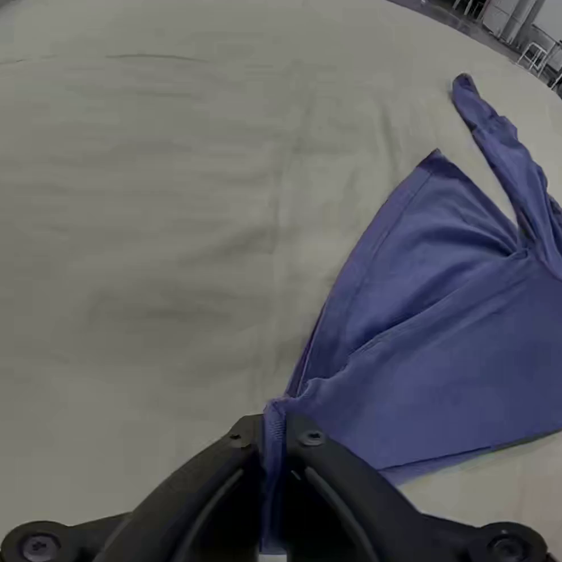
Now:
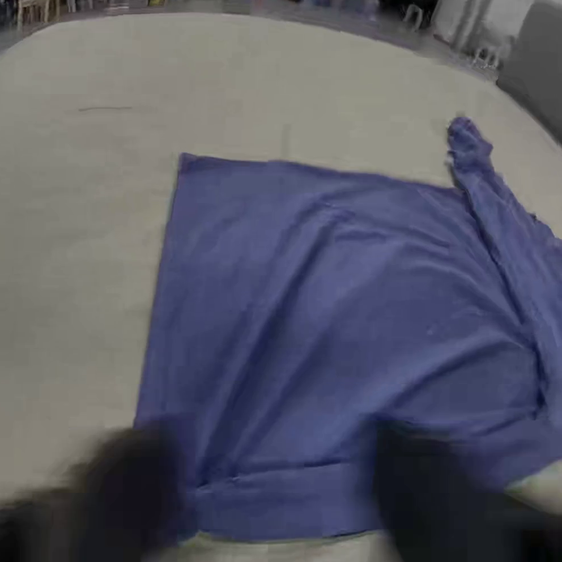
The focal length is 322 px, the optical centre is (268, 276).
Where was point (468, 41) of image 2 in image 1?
[517, 37]
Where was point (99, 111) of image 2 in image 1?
[148, 60]
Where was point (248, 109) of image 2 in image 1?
[335, 83]
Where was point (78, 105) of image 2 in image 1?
[120, 51]
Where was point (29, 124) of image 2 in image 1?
[57, 70]
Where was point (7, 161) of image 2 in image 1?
[26, 114]
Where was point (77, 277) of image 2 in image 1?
[122, 300]
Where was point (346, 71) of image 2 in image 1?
[426, 55]
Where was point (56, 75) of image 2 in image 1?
[93, 16]
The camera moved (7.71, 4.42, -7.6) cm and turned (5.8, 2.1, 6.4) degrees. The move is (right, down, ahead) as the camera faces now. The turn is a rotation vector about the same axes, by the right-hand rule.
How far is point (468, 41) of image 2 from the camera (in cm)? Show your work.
Match in image 1: (517, 37)
Lens distortion: too large to triangulate
Depth: about 426.0 cm
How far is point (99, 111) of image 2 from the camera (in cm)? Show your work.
Match in image 1: (148, 60)
Lens distortion: too large to triangulate
Depth: about 43.3 cm
